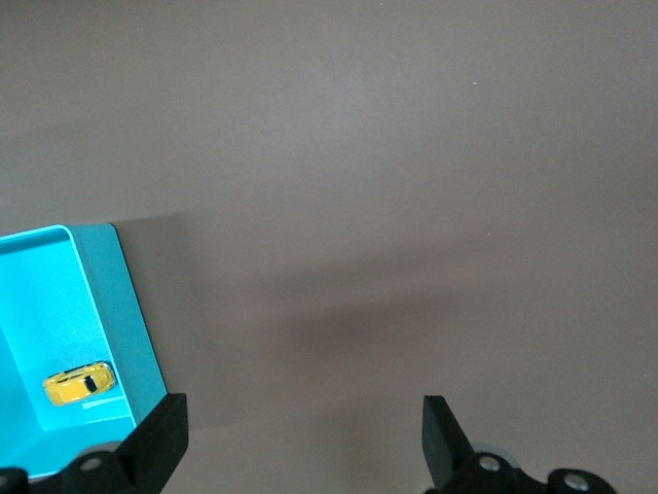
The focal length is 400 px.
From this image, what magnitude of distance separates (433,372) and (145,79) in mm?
574

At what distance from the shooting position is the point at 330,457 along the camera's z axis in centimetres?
62.6

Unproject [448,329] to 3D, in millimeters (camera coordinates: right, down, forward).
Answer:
(168, 113, 574)

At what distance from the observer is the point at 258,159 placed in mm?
540

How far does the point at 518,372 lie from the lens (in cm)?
58.1

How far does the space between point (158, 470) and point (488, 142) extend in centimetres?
51.9

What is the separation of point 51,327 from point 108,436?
18.5 centimetres

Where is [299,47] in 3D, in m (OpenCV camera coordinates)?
(-0.042, -0.262, 0.510)

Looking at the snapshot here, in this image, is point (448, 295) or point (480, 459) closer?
point (480, 459)

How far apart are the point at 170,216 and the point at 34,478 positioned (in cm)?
39.0

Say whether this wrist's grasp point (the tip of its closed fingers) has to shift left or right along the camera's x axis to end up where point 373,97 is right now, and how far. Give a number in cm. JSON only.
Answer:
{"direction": "right", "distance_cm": 6.4}

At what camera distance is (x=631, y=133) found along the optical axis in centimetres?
50.9

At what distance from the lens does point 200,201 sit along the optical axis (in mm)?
556

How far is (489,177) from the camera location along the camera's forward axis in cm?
52.9

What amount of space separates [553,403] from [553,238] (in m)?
0.25

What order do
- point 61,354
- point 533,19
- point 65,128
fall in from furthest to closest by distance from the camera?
point 61,354 → point 65,128 → point 533,19

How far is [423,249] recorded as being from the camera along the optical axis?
553mm

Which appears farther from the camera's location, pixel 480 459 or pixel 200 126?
pixel 200 126

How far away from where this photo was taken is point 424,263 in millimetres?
557

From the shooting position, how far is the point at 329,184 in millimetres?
542

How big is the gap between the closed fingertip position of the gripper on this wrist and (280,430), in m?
0.51

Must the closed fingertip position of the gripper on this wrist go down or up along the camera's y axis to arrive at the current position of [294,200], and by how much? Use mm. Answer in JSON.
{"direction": "up", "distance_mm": 133}

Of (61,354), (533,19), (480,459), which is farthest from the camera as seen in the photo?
(61,354)

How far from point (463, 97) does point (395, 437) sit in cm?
50.2

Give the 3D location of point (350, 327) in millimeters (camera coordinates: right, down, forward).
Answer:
(26, 111, 581)

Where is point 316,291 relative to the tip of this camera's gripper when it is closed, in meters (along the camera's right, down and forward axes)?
(-0.013, -0.005, 0.409)

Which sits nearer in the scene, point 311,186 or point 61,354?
point 311,186
